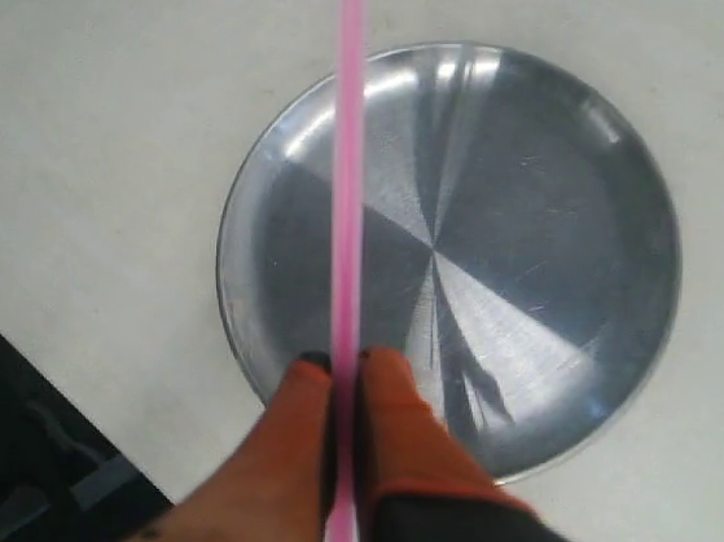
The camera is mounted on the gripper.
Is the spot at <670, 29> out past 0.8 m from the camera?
No.
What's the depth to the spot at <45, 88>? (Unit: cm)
44.8
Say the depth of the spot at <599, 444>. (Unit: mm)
345
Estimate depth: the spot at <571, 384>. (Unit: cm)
35.2
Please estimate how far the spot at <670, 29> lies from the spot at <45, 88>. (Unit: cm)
41.6
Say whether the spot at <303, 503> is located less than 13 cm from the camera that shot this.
Yes.
